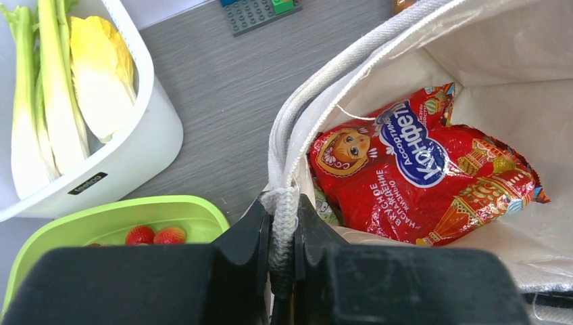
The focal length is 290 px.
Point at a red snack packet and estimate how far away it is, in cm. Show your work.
Position in the image: (420, 179)
Opposite edges: (340, 209), (496, 140)
Apparent span = √((496 − 340)² + (209 − 140)²) = 171 px
Physical span ≈ 18.4 cm
Distance = focal length × physical span ÷ apparent span = 290 × 18.4 ÷ 171 = 31.2 cm
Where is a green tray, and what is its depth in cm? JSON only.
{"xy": [100, 225], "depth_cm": 38.1}
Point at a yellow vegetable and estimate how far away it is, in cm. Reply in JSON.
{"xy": [102, 62], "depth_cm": 42.9}
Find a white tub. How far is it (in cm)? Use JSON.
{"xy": [140, 152], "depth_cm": 36.6}
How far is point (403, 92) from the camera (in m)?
0.346
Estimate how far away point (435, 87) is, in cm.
34.9
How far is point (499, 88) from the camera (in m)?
0.318
